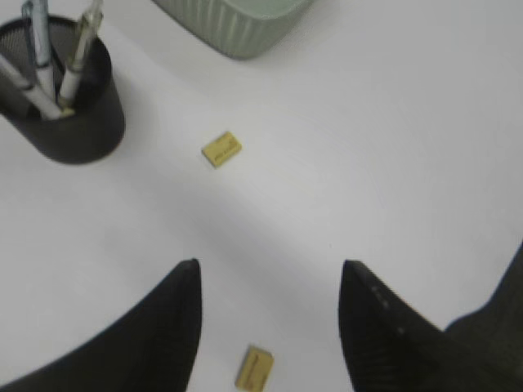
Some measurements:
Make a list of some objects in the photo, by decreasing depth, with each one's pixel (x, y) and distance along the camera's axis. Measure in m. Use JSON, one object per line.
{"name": "small yellow block", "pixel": [217, 152], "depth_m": 0.367}
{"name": "green ribbed bowl", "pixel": [238, 28], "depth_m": 0.341}
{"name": "small yellow block", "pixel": [257, 367], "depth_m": 0.327}
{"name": "black mesh pen holder", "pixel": [96, 126], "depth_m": 0.298}

